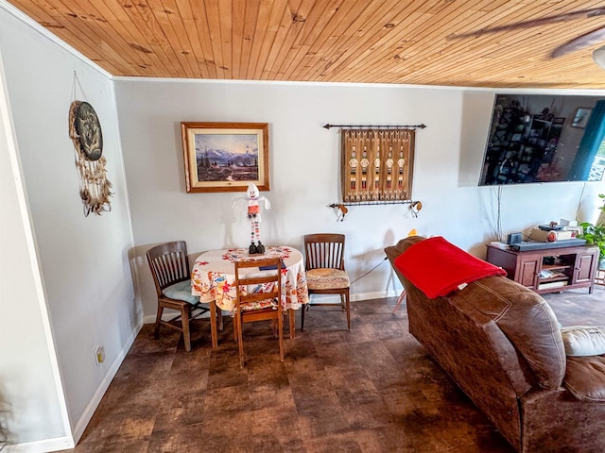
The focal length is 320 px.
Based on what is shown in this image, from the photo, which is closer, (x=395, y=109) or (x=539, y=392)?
(x=539, y=392)

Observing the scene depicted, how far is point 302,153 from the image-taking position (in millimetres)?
3363

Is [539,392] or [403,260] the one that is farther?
[403,260]

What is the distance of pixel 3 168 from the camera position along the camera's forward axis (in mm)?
1540

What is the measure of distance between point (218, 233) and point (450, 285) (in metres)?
2.33

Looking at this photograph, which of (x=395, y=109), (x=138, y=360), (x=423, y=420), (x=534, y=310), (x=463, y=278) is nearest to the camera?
(x=534, y=310)

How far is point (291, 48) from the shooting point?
2207mm

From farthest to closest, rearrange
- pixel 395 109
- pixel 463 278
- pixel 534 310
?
pixel 395 109 → pixel 463 278 → pixel 534 310

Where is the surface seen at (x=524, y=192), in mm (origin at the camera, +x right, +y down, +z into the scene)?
(2827, -428, 4051)

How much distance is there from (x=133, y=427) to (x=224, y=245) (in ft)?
5.72

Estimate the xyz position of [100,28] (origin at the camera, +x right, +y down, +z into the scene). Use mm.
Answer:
(-1175, -1153, 1849)

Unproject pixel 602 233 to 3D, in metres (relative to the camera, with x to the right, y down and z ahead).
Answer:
(3.75, 0.09, 3.96)

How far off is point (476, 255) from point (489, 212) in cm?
56

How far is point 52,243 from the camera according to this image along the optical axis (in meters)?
1.81

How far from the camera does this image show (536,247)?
363 cm

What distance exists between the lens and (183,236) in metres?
3.28

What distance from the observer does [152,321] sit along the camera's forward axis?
3.35 m

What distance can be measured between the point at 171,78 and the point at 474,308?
10.1 feet

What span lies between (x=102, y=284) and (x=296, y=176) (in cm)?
201

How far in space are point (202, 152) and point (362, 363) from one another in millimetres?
2440

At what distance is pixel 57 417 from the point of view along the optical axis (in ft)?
6.08

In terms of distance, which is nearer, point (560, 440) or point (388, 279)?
point (560, 440)

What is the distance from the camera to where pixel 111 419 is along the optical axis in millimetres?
2086
